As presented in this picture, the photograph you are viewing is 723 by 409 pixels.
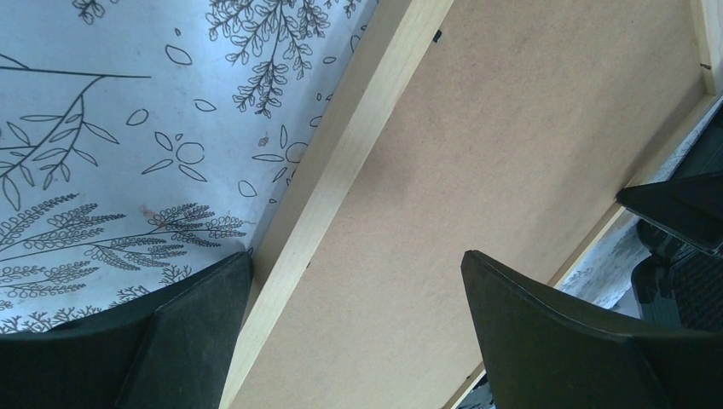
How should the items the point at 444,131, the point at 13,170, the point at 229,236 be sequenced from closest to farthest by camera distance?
1. the point at 13,170
2. the point at 229,236
3. the point at 444,131

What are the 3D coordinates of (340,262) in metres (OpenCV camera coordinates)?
(-0.011, 0.026, 0.176)

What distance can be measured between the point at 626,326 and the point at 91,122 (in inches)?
5.24

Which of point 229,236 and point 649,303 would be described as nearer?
point 229,236

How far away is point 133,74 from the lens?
0.310 feet

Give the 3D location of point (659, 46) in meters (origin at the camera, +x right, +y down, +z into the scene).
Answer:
(0.182, -0.099, 0.223)

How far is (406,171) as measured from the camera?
16.4cm

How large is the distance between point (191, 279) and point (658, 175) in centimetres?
46.5

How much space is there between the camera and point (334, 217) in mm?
157

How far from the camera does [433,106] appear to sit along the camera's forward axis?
150 millimetres

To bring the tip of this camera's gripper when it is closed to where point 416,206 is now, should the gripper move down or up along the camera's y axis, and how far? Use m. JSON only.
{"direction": "up", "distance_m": 0.020}

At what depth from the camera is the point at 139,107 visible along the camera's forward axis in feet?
0.327

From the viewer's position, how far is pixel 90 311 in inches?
4.98

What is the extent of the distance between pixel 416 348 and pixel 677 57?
27.5 centimetres

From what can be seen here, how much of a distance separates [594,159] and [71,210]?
0.301 meters

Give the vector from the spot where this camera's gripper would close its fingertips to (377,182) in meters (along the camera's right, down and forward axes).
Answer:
(0.008, -0.030, 0.009)

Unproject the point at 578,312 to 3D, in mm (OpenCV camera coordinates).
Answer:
(48, 23, 82)

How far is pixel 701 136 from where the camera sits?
0.384 m

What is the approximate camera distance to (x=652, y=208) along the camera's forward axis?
0.304m

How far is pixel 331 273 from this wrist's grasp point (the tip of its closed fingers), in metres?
0.034

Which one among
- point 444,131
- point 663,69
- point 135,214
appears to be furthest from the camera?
point 663,69

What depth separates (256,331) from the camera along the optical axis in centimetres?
15.6

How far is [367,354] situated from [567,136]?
7.52 inches

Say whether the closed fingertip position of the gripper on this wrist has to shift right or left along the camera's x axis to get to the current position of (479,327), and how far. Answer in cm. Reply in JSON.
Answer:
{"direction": "right", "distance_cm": 4.3}

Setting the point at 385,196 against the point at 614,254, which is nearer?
the point at 385,196

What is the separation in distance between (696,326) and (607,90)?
1.307ft

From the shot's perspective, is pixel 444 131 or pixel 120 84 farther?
pixel 444 131
